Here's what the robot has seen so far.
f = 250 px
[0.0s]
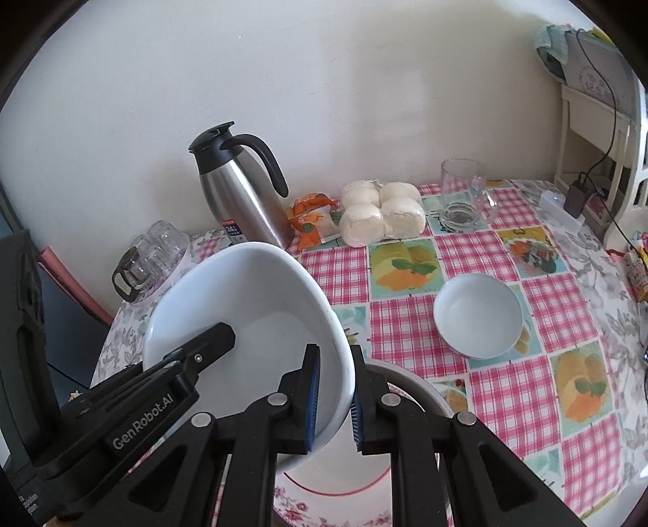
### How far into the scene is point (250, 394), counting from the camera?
Seen from the camera, point (250, 394) lies at a depth of 5.6 in.

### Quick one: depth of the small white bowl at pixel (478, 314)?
The camera depth at the small white bowl at pixel (478, 314) is 10.5 in.

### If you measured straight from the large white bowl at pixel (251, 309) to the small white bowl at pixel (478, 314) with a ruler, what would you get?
The distance of the large white bowl at pixel (251, 309) from the small white bowl at pixel (478, 314) is about 10.3 in.

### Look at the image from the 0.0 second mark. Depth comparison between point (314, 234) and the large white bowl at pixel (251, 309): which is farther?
Comparing how far point (314, 234) and the large white bowl at pixel (251, 309) are from the camera, the farther is point (314, 234).

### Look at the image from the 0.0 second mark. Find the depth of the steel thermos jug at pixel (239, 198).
The camera depth at the steel thermos jug at pixel (239, 198) is 15.2 in.

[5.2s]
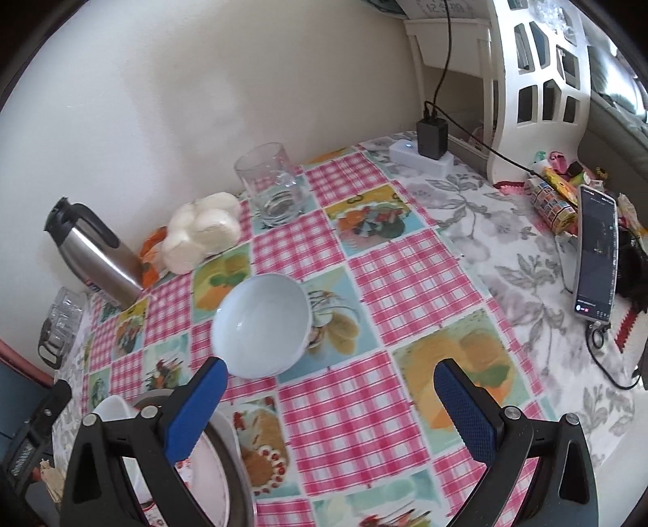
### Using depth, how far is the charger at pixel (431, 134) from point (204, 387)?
A straight line from the charger at pixel (431, 134) to point (204, 387) would be 16.1 in long.

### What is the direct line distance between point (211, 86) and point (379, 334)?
Measured point to point, point (211, 86) and point (379, 334) are 20.5 in apart.

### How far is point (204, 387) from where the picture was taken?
From the lens, point (204, 387) is about 3.3 in away.

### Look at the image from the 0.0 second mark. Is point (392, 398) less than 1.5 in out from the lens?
No

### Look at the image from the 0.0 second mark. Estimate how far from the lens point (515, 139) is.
Relative to the camera, point (515, 139) sits at a depth of 15.7 in.

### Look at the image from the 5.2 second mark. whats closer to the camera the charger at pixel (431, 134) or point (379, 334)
The nearer to the camera, of the charger at pixel (431, 134) and point (379, 334), is point (379, 334).

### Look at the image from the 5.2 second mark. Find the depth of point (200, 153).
Point (200, 153) has a depth from the camera of 16.7 in.

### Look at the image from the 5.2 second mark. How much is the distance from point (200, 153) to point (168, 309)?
A straight line from point (200, 153) to point (168, 309) would be 12.9 in long.

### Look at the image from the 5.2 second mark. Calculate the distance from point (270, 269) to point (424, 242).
The estimated distance from point (424, 242) to point (270, 269) is 8.2 in.

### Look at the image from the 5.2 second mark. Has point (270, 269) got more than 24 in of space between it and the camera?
No

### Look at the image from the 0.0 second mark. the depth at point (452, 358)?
The camera is separated from point (452, 358) by 10.8 in.

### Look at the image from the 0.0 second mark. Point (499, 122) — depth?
The camera depth at point (499, 122) is 15.0 in.

